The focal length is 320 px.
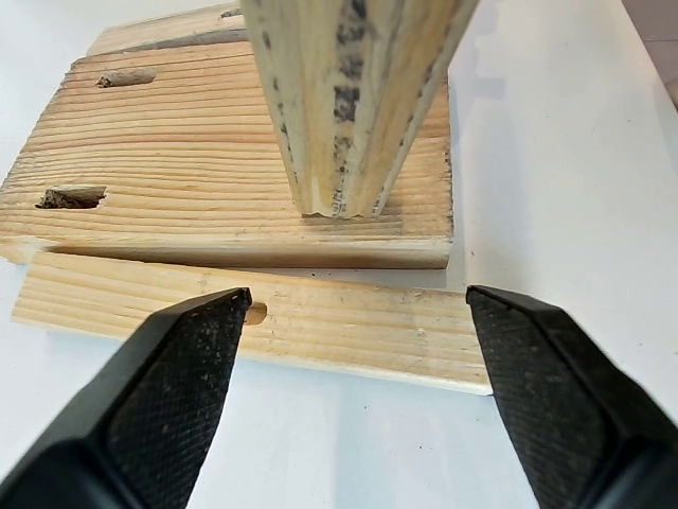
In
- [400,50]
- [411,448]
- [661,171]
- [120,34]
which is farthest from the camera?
[120,34]

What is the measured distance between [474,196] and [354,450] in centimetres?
13.2

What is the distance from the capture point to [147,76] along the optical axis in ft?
0.636

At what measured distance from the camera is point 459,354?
11.7 centimetres

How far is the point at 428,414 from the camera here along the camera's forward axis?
12.6cm

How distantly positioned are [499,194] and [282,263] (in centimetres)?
11.5

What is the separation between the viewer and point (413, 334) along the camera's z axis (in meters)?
0.121

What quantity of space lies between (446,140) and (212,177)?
11.0 centimetres

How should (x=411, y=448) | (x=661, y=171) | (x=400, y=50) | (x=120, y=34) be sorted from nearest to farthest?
1. (x=400, y=50)
2. (x=411, y=448)
3. (x=661, y=171)
4. (x=120, y=34)

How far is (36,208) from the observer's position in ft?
0.521

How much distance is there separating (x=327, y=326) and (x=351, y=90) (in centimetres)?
8.1

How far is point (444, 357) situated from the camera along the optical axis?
0.117 metres

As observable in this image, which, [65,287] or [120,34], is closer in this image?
[65,287]

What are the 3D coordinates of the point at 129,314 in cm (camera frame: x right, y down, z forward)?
(-9.3, 1.7, 13.7)

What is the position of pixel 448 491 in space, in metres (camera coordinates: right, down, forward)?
(0.036, 0.078, 0.115)

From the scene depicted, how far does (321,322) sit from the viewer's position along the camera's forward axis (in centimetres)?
12.5

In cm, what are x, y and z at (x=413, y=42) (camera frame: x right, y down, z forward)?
(1.3, -4.5, 6.3)

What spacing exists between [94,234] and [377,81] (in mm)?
146

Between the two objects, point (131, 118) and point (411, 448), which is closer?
point (411, 448)

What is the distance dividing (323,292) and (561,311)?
83 mm

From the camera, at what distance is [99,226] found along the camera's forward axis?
14.9cm

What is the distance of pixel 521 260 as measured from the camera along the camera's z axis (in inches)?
5.85

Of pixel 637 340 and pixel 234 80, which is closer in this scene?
pixel 637 340
